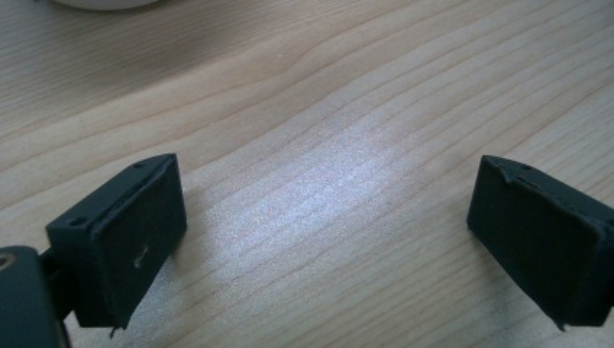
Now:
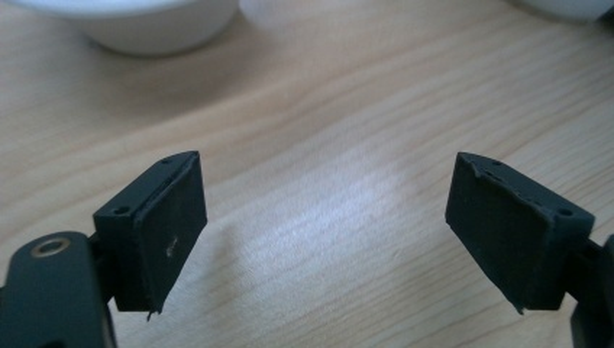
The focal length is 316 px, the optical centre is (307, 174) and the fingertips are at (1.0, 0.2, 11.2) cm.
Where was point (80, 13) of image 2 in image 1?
out of view
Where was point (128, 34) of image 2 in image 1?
out of view
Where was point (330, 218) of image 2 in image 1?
[340, 205]
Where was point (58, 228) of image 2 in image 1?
[5, 233]
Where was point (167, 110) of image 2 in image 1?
[134, 79]
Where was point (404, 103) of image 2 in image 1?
[425, 61]
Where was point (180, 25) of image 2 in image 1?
out of view
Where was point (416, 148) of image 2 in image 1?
[441, 116]
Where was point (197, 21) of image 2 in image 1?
out of view
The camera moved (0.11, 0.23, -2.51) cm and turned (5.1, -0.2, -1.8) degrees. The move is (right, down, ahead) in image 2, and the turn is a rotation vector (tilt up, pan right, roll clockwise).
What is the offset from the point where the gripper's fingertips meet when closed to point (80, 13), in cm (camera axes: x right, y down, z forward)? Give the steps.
Same point in image 1: out of view, so can't triangulate
Depth by eye ~ 11.4 cm
Right of the camera = (x - centre x) * depth / focal length = (80 - 307) * 11.4 / 316 = -8.2 cm
Down from the camera = (y - centre y) * depth / focal length = (13 - 174) * 11.4 / 316 = -5.8 cm
Offset = (right, down, depth) - fingertips = (-8.2, -5.8, 11.4) - (1.0, 0.2, 11.2) = (-9.2, -6.0, 0.2) cm
Would the fingertips close on that exact spot? no
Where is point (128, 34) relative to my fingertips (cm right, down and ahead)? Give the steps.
Same point in image 1: out of view, so can't triangulate
Depth by eye ~ 14.2 cm
Right of the camera = (x - centre x) * depth / focal length = (128 - 307) * 14.2 / 316 = -8.0 cm
Down from the camera = (y - centre y) * depth / focal length = (34 - 174) * 14.2 / 316 = -6.3 cm
Offset = (right, down, depth) - fingertips = (-8.0, -6.3, 14.2) - (1.0, 0.2, 11.2) = (-9.0, -6.5, 3.0) cm
Would the fingertips close on that exact spot? no
